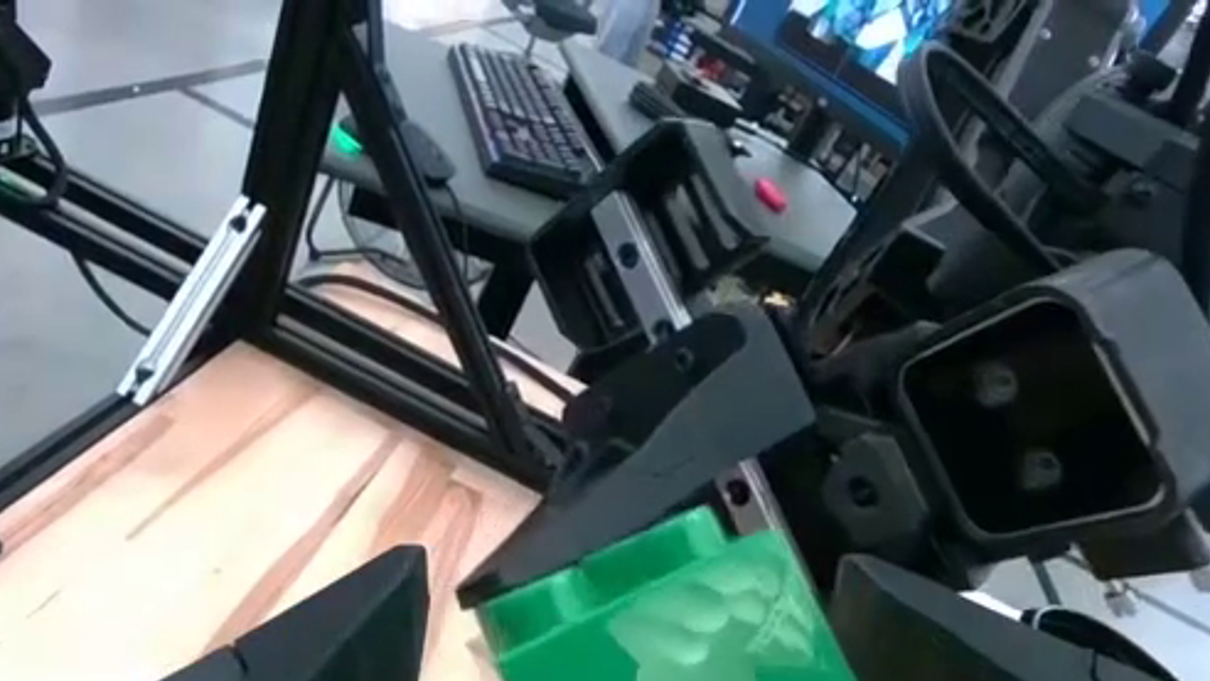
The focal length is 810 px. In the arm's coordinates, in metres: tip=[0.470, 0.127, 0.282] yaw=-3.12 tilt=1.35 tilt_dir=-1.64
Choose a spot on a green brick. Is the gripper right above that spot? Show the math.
Green brick: at (670, 665)
Spot straight below the gripper: below the image
Error right in the image ≈ -0.007 m
Error up in the image ≈ -0.029 m (as if seen from straight overhead; perspective puts the point's pixel above the landing spot)
Image right, in the arm's axes = (cos(yaw), sin(yaw)) = (cos(-3.12), sin(-3.12)) = (-1.000, -0.022)
Image up, in the arm's axes = (-sin(yaw), cos(yaw)) = (0.022, -1.000)
Move = error right · image right + error up · image up = -0.007 · (-1.000, -0.022) + (-0.029) · (0.022, -1.000) = (0.006, 0.029) m
Target = tip + move = (0.470, 0.127) + (0.006, 0.029) = (0.476, 0.156) m
Length of the move = √(0.006² + 0.029²) = 0.030 m
Lined up (within 0.02 m)? 0.030 ≥ 0.02, so no
